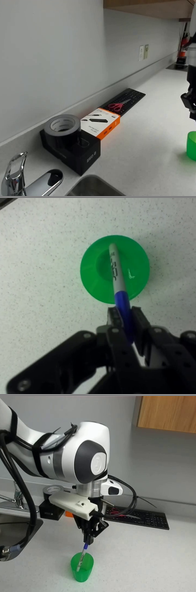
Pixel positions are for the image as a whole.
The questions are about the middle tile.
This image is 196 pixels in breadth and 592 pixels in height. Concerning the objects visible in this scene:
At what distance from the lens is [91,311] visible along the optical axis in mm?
323

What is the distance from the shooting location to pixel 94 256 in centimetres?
22.5

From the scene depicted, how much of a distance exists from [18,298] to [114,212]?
201 mm

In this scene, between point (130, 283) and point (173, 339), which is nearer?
point (173, 339)

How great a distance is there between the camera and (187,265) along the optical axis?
0.299m

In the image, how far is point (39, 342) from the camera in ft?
1.116

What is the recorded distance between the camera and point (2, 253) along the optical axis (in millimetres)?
307

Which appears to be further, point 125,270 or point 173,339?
point 125,270

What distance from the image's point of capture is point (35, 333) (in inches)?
13.27

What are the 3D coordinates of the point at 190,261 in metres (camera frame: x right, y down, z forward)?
(0.134, -0.050, 0.297)

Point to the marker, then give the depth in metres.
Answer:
[119, 282], 0.183 metres

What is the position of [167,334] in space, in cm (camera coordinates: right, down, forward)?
(4.3, 2.4, 12.7)

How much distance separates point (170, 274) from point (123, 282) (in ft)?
0.479

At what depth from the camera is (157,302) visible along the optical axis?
1.028 feet

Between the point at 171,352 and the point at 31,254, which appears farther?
the point at 31,254

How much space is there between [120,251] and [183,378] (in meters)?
0.167

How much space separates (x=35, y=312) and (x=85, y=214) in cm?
17.4

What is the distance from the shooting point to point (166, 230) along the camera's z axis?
0.289 meters
